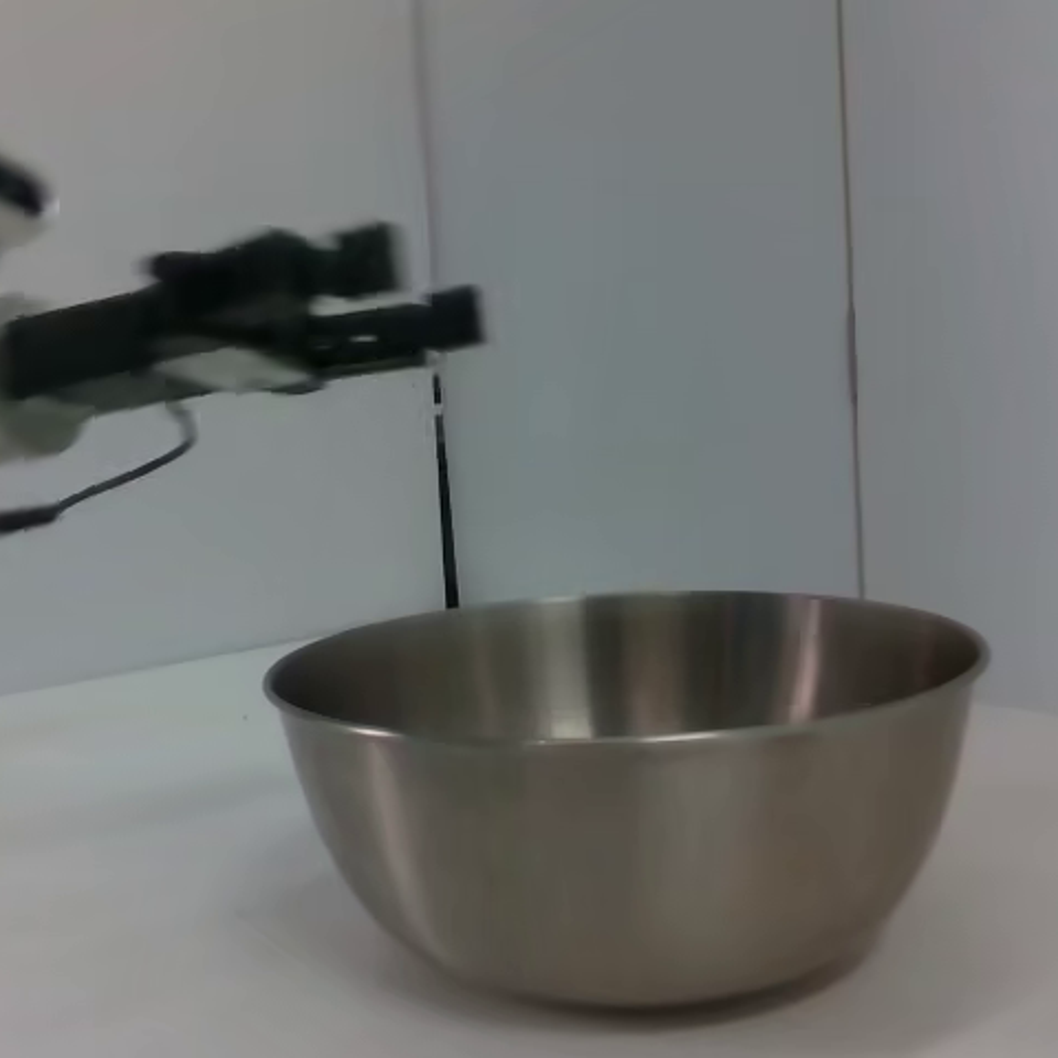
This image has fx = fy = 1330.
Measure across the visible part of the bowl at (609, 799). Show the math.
Actual size ≈ 17.2 cm
Opposite edges: (312, 809), (949, 793)
Size in pixels = √((949 - 312)² + (809 - 793)²) = 637 px
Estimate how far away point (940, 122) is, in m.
0.647
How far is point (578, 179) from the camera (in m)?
0.869
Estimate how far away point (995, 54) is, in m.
0.618
